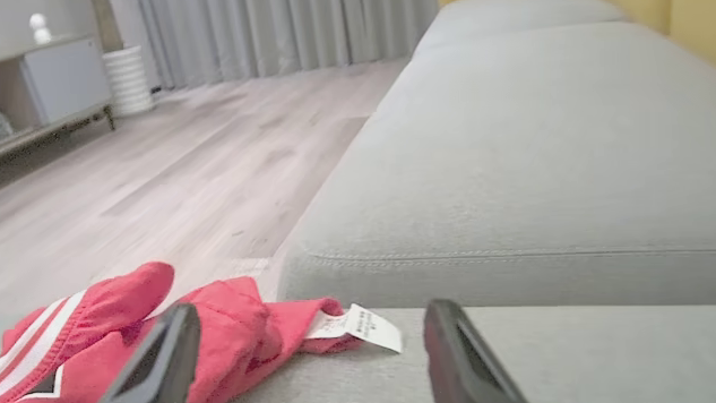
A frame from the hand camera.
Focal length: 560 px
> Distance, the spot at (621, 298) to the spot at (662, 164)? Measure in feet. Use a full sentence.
The estimated distance from the spot at (662, 164) to the spot at (621, 298) is 0.5 ft.
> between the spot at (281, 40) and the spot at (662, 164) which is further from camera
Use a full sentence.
Between the spot at (281, 40) and the spot at (662, 164), the greater distance from the camera belongs to the spot at (281, 40).
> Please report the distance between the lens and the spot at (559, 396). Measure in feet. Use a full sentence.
Measured from the camera, the spot at (559, 396) is 0.9 ft away.
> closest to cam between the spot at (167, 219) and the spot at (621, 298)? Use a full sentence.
Of the spot at (621, 298) and the spot at (167, 219), the one nearer the lens is the spot at (621, 298).
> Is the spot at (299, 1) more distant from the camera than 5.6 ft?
yes
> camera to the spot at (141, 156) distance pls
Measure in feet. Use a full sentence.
The camera sees the spot at (141, 156) at a depth of 7.7 ft.
